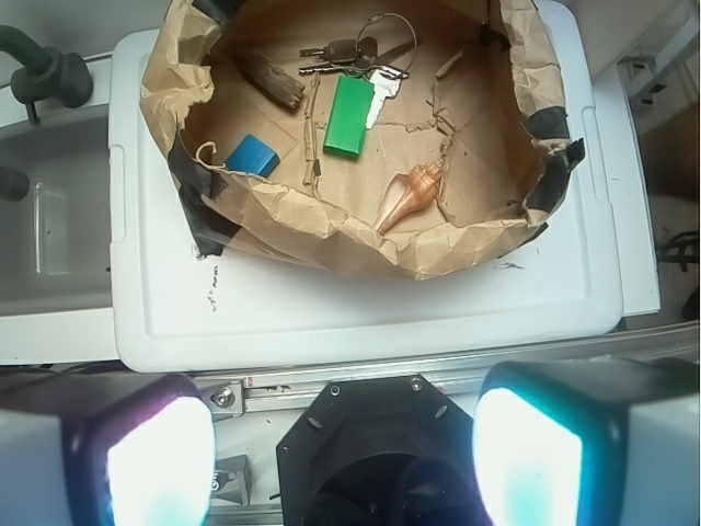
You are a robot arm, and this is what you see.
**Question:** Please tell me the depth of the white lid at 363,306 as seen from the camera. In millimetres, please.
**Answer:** 287 millimetres.

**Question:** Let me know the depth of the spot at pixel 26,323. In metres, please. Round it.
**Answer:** 0.29 metres.

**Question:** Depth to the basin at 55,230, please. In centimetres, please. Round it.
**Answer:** 30 centimetres.

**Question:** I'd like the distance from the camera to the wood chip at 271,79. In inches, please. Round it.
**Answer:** 11 inches.

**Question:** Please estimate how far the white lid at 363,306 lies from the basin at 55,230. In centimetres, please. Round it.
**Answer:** 27 centimetres.

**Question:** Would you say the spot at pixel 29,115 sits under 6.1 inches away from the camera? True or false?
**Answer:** False.

